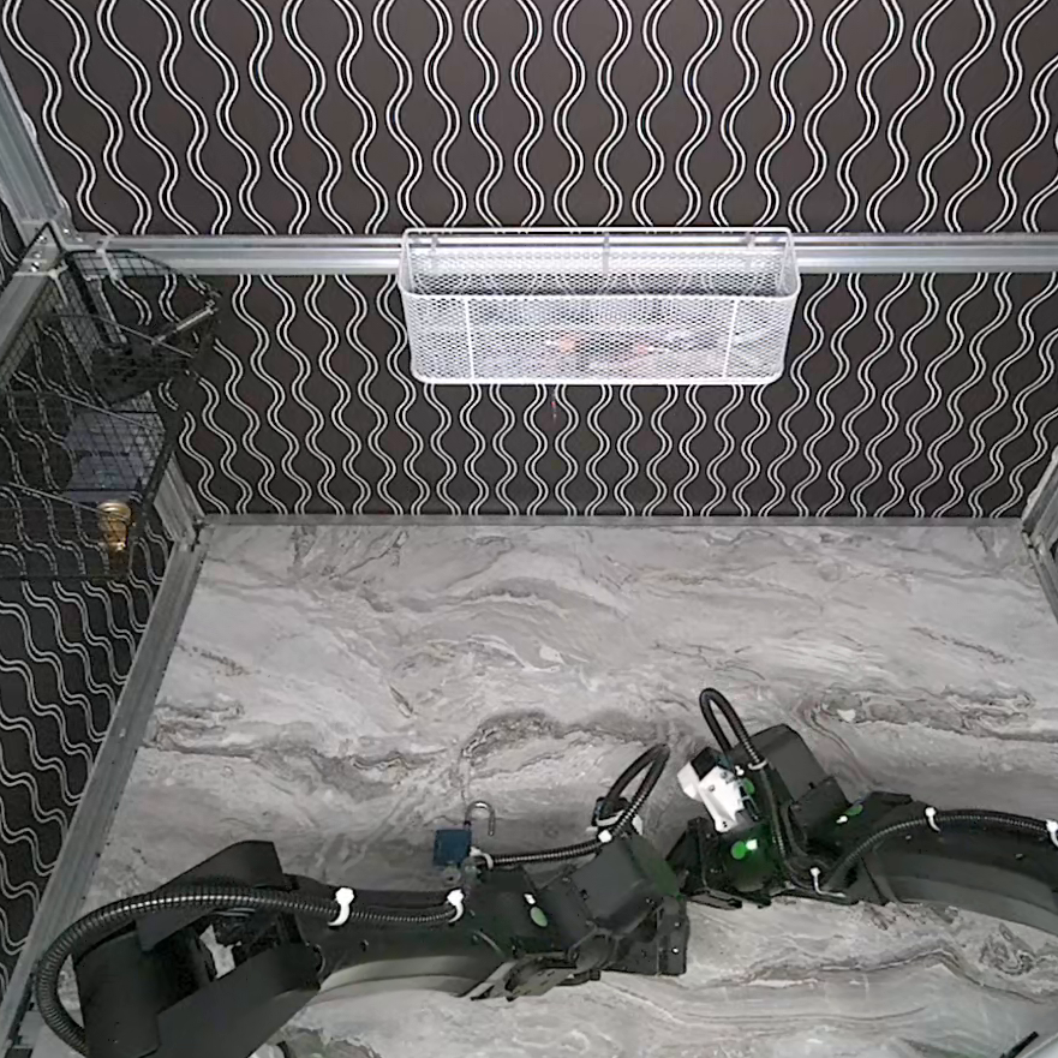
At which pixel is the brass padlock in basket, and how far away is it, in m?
(114, 514), 0.826 m
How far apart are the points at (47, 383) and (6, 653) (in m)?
0.295
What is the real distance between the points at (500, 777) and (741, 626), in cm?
36.1
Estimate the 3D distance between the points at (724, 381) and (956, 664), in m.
0.455
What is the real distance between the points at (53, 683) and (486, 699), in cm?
46.7
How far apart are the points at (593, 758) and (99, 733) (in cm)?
58.8
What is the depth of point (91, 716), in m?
1.033
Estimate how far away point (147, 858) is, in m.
0.927
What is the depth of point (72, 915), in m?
0.910
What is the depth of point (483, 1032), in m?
0.825
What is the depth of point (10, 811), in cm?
87.7
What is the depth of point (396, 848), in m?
0.933
